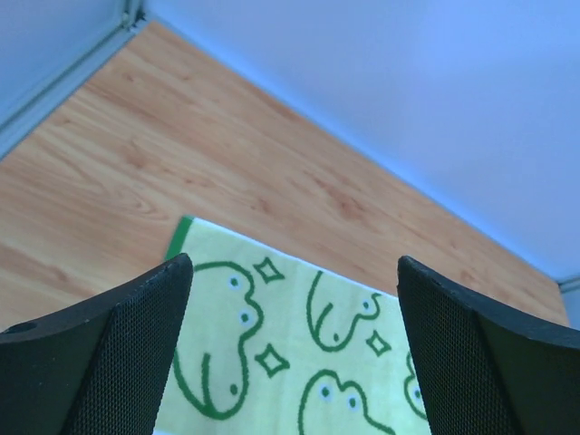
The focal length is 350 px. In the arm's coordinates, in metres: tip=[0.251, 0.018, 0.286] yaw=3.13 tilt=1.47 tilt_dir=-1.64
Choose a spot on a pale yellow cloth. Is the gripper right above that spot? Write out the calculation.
Pale yellow cloth: at (291, 348)
Where the gripper would land: (155, 375)
Error right in the picture ≈ 0.154 m
Error up in the picture ≈ 0.047 m
Picture right, in the arm's axes = (cos(yaw), sin(yaw)) = (cos(3.13), sin(3.13)) = (-1.000, 0.012)
Picture up, in the arm's axes = (-sin(yaw), cos(yaw)) = (-0.012, -1.000)
Move = error right * picture right + error up * picture up = 0.154 * (-1.000, 0.012) + 0.047 * (-0.012, -1.000) = (-0.155, -0.045) m
Target = tip + move = (0.251, 0.018) + (-0.155, -0.045) = (0.096, -0.027) m
Length of the move = sqrt((-0.155)^2 + (-0.045)^2) = 0.161 m
Lined up (within 0.02 m)? 0.161 >= 0.02, so no
